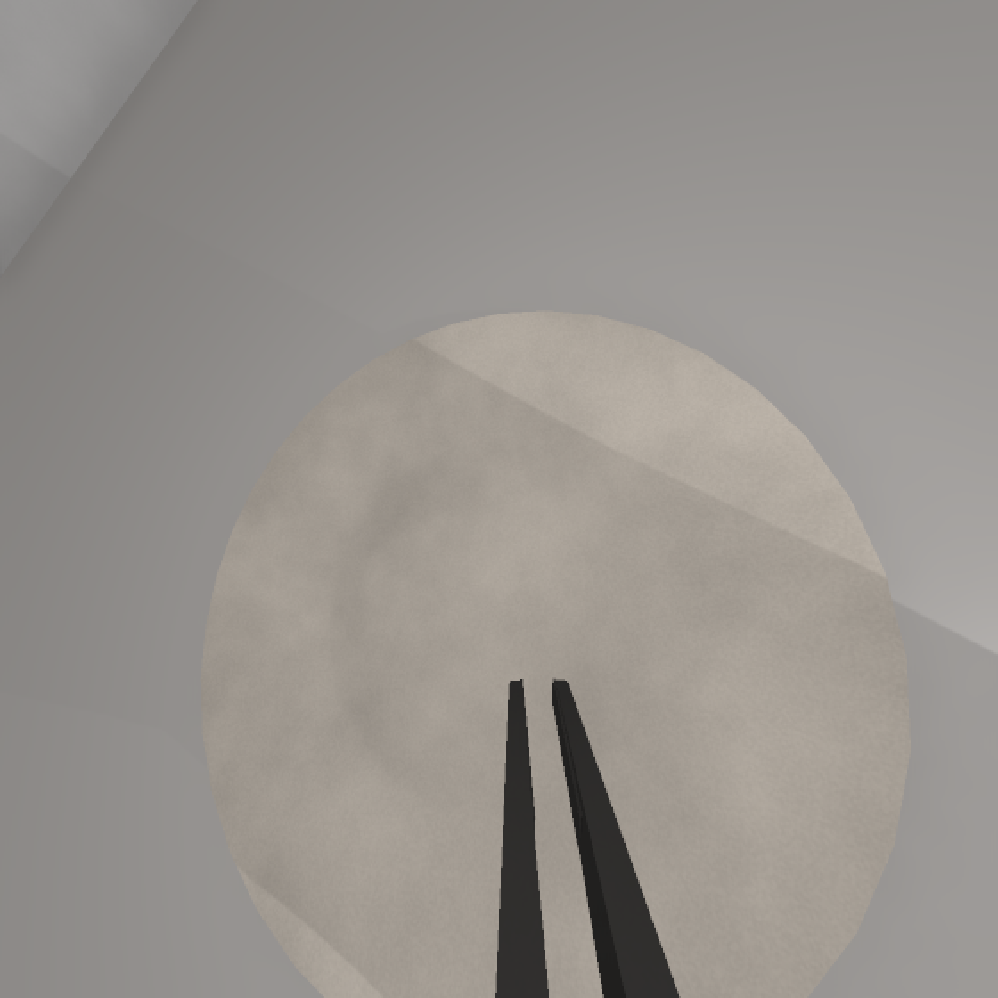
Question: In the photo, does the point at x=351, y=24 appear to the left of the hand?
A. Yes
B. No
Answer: A

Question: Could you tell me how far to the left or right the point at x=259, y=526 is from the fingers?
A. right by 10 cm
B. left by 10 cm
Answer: B

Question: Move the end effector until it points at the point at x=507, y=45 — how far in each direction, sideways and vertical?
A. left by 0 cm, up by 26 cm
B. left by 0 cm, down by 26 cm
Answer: A

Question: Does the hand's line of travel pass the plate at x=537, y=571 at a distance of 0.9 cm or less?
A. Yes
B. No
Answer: B

